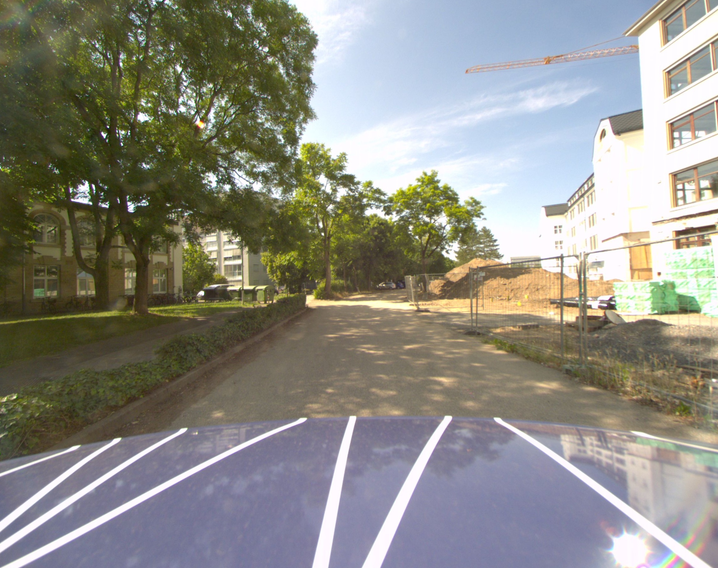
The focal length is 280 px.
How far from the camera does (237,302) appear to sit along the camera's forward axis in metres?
22.0

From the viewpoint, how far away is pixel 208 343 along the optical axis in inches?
231

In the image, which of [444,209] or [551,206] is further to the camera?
[551,206]

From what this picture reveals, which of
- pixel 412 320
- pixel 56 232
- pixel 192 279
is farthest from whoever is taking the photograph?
pixel 192 279

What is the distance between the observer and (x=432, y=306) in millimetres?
18856

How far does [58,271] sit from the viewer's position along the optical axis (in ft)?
62.1

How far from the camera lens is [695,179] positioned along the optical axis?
19459 mm

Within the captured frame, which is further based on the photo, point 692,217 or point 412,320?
point 692,217

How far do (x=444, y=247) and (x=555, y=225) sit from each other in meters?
60.9

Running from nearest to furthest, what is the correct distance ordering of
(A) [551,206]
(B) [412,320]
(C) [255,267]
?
1. (B) [412,320]
2. (C) [255,267]
3. (A) [551,206]

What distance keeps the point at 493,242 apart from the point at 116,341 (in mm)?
85101

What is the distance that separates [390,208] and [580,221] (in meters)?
55.3

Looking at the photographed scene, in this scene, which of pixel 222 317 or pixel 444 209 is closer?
pixel 222 317

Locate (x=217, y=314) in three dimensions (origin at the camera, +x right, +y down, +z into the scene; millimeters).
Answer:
(-7365, 1552, 14544)

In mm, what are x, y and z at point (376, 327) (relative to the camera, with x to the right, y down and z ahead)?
(689, 1688, 11230)

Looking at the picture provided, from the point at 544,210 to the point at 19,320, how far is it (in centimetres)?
9340

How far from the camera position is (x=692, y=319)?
35.3 ft

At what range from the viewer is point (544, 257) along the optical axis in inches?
3125

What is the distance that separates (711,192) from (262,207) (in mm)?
33164

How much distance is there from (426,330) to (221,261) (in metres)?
54.0

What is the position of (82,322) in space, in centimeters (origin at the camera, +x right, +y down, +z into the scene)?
(-1157, 160, 1160)

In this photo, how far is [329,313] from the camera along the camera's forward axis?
1575 centimetres

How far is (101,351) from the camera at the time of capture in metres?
6.91
